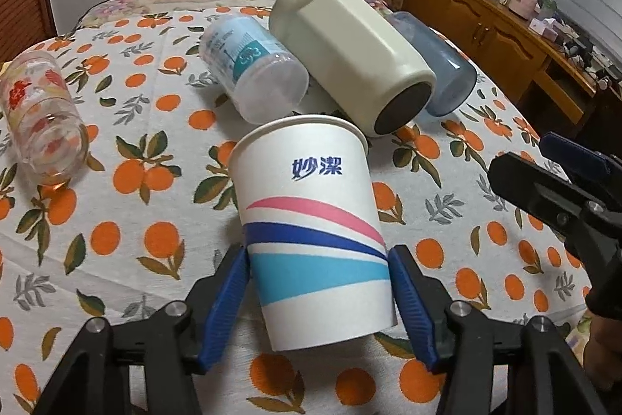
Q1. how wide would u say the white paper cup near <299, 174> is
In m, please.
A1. Close to 0.052 meters.

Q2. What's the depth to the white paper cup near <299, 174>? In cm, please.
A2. About 10.6 centimeters from the camera.

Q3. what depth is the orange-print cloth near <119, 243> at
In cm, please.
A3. It's 13.1 centimeters away.

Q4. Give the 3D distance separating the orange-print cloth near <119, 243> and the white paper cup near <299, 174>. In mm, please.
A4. About 113 millimeters apart.

